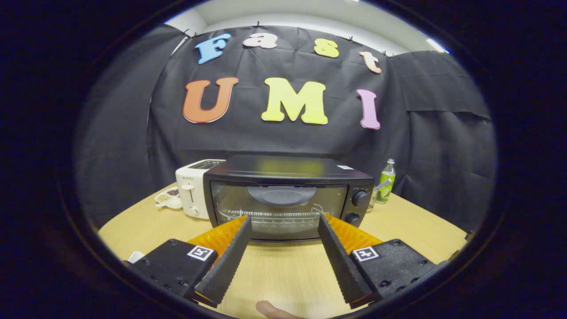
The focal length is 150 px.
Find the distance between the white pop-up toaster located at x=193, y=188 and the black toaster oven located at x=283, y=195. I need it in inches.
8.7 in

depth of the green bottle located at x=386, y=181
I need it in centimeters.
40.5 cm

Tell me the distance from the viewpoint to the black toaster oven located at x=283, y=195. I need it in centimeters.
21.7 cm

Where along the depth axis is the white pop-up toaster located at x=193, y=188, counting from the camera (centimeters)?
28.0 cm

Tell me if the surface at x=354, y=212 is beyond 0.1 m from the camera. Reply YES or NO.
YES

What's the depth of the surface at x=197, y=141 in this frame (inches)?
23.9 in

